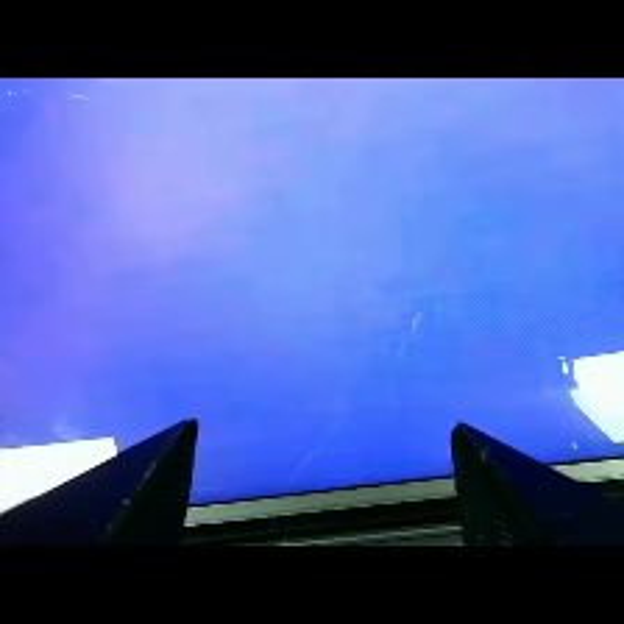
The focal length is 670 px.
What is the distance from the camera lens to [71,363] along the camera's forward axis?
1.312 feet

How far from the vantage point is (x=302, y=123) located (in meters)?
0.345

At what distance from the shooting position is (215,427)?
399 mm

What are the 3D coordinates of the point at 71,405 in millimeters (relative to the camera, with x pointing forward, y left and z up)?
(407, 134, -50)

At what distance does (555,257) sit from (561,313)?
0.100ft

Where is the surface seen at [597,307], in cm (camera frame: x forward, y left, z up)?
(35.3, -16.2, 0.8)

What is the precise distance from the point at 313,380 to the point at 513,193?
14.8 centimetres

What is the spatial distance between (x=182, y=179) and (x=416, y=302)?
0.143m

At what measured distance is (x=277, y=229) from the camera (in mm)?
364

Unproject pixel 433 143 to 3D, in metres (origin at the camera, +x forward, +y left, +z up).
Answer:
(0.340, -0.072, 0.092)

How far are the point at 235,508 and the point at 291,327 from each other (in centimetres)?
12.1

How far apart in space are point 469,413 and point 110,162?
24.3cm

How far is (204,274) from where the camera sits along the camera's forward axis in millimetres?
371

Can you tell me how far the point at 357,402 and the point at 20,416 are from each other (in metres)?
0.207

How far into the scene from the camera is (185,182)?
1.184 ft

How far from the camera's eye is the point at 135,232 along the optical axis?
0.371 meters

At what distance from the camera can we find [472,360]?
0.370 metres

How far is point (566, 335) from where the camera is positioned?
0.359m
